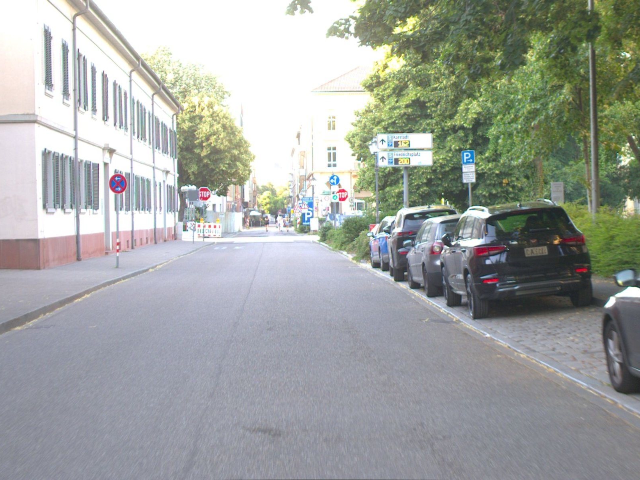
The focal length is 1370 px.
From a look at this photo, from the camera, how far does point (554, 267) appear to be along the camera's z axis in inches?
772

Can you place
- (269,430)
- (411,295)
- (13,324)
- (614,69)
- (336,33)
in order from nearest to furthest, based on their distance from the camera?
(269,430) < (336,33) < (13,324) < (411,295) < (614,69)

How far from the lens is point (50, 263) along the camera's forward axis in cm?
3665

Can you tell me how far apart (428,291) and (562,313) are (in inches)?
286

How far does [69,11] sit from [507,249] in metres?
23.9

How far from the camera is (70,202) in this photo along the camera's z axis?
3957 cm

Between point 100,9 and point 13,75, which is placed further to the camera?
point 100,9

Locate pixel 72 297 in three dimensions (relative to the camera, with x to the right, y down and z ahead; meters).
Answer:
(-4.47, 1.03, 24.75)

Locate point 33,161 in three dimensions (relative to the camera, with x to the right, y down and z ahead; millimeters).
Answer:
(-7652, -2090, 36592)

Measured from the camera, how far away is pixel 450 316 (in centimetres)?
2084

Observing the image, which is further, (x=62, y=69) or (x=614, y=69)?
(x=62, y=69)

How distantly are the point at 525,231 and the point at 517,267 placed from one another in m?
0.54

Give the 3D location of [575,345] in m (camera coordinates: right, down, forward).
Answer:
(2.92, 1.19, 15.62)

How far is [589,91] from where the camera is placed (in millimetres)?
29850

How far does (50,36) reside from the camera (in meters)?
37.0

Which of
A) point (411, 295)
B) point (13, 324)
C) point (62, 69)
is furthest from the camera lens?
point (62, 69)

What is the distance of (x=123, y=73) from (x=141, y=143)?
633 cm

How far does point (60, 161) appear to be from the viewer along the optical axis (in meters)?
37.8

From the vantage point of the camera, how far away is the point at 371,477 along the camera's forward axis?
8.05 m

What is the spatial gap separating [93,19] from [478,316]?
1101 inches

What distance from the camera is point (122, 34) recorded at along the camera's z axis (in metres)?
51.0

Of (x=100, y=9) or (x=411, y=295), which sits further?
(x=100, y=9)

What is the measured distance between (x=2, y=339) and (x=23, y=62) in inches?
781
